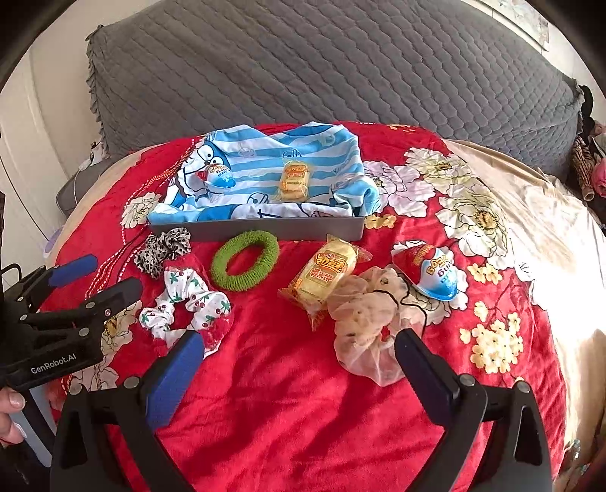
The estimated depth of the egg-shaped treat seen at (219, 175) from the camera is 32.1 centimeters.
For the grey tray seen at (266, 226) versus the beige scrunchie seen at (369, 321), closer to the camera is the beige scrunchie.
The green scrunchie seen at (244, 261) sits 26.6 centimeters from the camera.
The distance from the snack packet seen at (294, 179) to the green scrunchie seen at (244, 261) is 13.3 centimeters.
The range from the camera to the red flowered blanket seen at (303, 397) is 16.8 centimeters.
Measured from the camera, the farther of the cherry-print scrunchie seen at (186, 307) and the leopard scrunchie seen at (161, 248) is the leopard scrunchie.
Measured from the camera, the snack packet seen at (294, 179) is 30.4 centimeters away.
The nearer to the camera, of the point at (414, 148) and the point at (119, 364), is the point at (119, 364).
